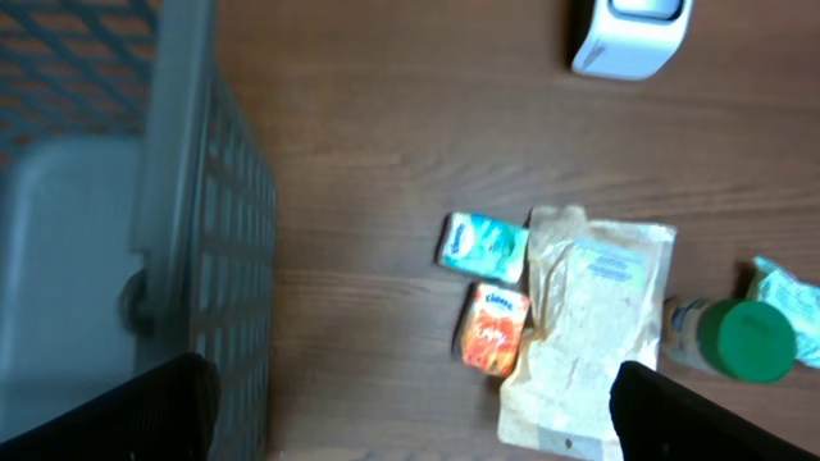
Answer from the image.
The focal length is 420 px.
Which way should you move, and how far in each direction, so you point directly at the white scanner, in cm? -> right by 20.6 cm / up by 7.4 cm
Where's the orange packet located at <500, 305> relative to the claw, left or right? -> right
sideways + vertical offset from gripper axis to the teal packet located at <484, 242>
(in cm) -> right by 6.8 cm / down by 10.6 cm
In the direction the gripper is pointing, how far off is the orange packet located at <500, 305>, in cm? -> approximately 24.2 cm
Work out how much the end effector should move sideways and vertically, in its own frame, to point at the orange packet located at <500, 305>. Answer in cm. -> right by 8.1 cm / down by 15.6 cm
